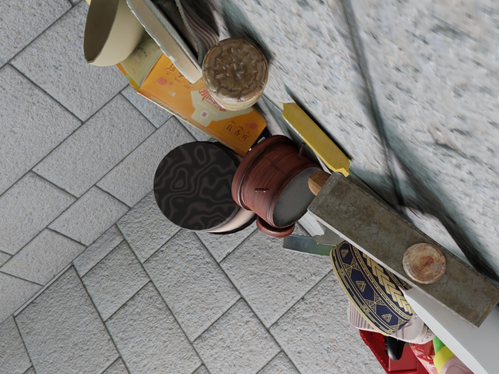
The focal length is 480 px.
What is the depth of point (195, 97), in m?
0.664
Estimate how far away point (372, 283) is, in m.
0.493
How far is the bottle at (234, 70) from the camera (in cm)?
49.5
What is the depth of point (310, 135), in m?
0.460
